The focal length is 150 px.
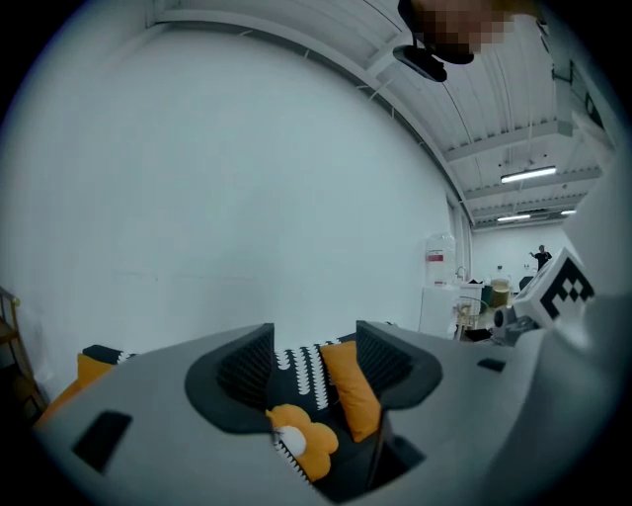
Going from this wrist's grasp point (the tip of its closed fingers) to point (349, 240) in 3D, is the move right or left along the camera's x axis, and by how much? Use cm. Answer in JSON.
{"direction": "right", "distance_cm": 14.2}

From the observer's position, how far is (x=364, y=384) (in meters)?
0.450

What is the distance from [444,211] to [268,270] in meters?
2.539

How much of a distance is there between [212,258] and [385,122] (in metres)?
1.789

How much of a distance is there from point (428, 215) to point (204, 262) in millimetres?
1860

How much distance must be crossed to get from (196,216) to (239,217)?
14.9cm

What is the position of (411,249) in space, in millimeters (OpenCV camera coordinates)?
(743, -27, 1094)

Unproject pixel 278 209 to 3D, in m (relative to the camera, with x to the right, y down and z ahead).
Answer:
(-0.159, -0.173, 0.562)

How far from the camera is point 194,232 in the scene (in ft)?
1.321

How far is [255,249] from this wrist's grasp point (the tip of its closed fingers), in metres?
0.469

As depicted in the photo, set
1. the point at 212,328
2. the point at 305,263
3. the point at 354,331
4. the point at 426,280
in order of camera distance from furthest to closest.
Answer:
the point at 426,280, the point at 354,331, the point at 305,263, the point at 212,328

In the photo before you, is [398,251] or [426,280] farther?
[426,280]

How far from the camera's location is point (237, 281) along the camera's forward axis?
1.542 ft

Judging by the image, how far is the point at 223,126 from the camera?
441mm

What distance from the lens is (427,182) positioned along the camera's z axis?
58.48 inches

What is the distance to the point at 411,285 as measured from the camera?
107.2 centimetres

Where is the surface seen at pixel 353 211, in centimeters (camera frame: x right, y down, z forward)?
(17.9, -21.8, 76.7)

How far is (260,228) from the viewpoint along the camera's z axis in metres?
0.522

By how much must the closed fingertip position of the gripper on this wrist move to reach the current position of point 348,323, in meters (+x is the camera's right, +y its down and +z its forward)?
(0.138, 0.306, 0.598)

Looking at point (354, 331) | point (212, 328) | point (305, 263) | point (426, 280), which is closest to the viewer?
point (212, 328)

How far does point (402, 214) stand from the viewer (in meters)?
1.050

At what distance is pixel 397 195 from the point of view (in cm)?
104.0

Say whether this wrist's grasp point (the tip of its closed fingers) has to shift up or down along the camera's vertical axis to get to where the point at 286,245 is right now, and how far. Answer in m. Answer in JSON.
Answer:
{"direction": "up", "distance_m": 0.082}

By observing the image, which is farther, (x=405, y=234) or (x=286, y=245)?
(x=405, y=234)

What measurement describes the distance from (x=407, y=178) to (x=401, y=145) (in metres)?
0.406

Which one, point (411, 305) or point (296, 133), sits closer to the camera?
point (296, 133)

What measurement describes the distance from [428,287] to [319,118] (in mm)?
1552
